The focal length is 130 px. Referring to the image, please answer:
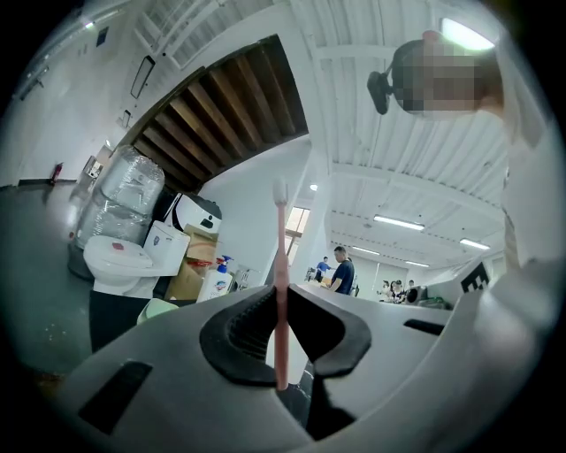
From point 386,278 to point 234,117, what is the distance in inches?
249.77

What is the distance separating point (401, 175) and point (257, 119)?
2310mm

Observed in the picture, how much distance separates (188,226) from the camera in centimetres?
108.4

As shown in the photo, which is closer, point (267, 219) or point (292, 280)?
point (267, 219)

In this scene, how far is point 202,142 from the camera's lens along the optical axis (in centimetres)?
149.6

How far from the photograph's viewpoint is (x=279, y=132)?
5.476ft

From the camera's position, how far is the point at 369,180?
2.16m

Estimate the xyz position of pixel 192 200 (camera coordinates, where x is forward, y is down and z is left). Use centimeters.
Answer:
(118.2, -23.9, 90.3)

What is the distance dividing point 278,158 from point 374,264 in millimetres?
5247

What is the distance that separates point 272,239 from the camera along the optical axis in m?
1.35

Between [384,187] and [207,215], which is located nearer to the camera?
[207,215]

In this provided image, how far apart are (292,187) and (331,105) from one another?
1.12m

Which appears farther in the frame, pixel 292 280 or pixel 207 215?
pixel 292 280

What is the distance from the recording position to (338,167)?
206.6 cm

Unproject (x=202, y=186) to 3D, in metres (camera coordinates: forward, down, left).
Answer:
(2.047, -0.652, 1.377)

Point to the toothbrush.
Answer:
(280, 266)

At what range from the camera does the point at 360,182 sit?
7.587ft

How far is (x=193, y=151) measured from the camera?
149.1 cm
